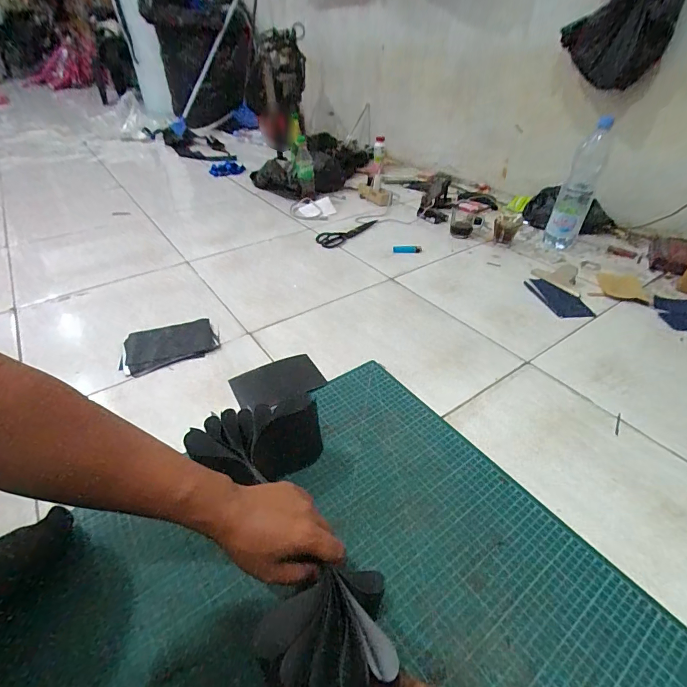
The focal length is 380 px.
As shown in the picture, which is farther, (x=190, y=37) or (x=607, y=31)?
(x=190, y=37)

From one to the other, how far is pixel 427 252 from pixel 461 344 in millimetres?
410

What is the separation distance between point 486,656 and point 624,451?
1.235 ft

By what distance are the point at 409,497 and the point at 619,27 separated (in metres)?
1.32

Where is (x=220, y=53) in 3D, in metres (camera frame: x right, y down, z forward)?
(-0.621, -1.466, 1.944)

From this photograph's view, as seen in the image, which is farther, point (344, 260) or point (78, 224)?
point (78, 224)

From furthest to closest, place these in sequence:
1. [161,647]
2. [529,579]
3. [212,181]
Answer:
[212,181] > [529,579] > [161,647]

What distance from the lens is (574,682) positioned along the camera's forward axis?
380mm

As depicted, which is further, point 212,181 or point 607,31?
point 212,181

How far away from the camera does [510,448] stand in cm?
59.9

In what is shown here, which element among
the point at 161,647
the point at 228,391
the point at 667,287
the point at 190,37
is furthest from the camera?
the point at 190,37

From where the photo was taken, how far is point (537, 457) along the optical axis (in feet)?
1.93

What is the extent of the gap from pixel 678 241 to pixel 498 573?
1143 millimetres

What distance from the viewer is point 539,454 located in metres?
0.59

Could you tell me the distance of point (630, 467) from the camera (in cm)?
56.6

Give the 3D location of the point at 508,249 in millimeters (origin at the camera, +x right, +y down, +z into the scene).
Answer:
(477, -270, 1110)

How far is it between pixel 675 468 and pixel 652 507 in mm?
100

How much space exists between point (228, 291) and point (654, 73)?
4.177 ft

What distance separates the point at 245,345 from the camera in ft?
2.55

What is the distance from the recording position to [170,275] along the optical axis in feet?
3.29

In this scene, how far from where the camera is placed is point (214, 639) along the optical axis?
1.338 feet

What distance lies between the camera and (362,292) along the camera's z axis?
0.96 m

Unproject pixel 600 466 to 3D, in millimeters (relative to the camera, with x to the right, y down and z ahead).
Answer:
(378, 182, 567)
